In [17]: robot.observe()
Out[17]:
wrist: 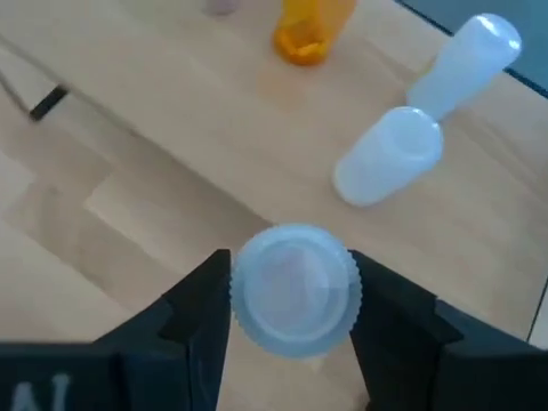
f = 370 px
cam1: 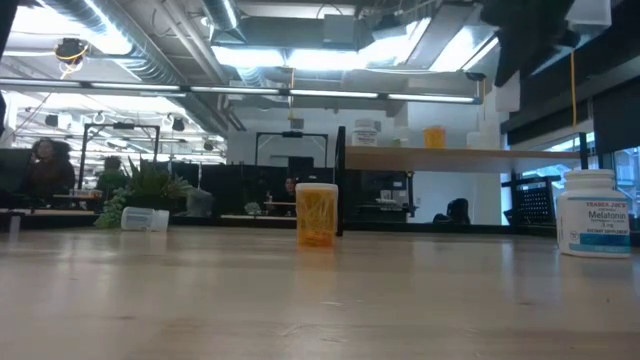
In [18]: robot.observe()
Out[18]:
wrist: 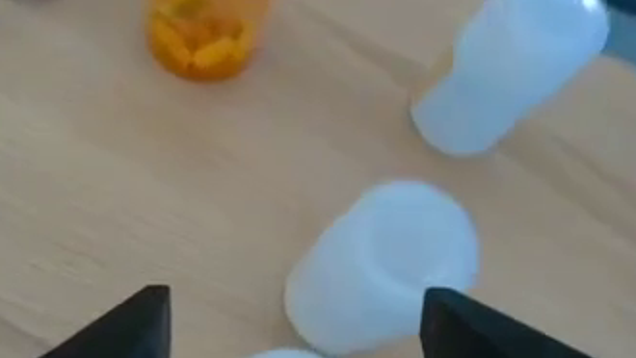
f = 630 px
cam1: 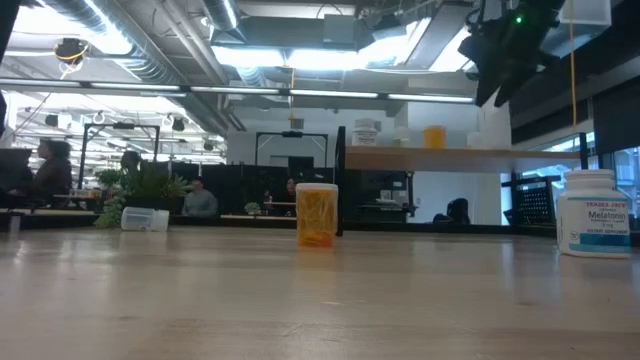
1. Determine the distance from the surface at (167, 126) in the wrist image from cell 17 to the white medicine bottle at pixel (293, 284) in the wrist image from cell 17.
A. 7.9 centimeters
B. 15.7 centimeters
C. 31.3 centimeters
B.
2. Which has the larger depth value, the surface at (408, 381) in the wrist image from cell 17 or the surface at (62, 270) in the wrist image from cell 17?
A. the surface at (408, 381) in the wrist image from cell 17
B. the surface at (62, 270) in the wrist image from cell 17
B.
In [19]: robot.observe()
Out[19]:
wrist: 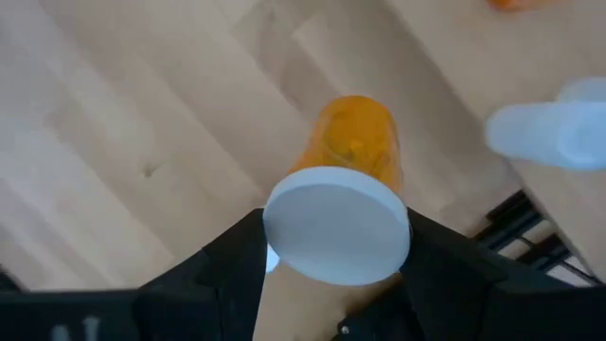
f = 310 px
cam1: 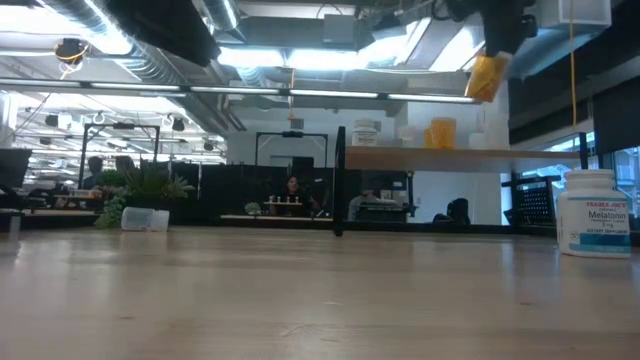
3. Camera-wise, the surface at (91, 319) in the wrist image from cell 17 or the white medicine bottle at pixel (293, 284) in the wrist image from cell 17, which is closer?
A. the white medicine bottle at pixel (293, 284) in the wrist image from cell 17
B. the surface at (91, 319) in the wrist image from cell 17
A.
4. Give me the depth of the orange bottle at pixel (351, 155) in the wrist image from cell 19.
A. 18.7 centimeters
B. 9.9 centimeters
B.
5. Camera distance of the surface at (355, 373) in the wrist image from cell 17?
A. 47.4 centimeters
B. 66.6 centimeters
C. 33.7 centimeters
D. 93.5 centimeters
C.
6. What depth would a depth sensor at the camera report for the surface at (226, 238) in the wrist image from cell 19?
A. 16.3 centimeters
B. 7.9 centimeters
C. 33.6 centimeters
B.
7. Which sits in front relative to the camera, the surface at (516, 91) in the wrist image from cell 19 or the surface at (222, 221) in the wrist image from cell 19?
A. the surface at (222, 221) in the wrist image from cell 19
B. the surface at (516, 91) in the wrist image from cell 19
B.
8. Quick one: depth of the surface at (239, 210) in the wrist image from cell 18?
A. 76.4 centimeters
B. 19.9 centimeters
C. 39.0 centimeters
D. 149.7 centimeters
B.
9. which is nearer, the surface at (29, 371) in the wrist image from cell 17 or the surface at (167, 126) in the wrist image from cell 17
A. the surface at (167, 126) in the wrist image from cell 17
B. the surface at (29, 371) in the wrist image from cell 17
B.
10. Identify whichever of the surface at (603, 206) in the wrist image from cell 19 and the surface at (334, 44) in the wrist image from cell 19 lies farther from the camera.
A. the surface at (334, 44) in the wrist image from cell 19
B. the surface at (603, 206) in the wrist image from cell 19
A.
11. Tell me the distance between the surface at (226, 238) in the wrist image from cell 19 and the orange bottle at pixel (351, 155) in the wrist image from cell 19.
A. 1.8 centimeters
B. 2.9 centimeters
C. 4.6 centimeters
C.
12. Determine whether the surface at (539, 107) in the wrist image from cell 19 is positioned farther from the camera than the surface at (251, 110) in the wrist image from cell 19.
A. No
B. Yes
A.
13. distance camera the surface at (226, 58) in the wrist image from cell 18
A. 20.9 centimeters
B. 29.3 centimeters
A.
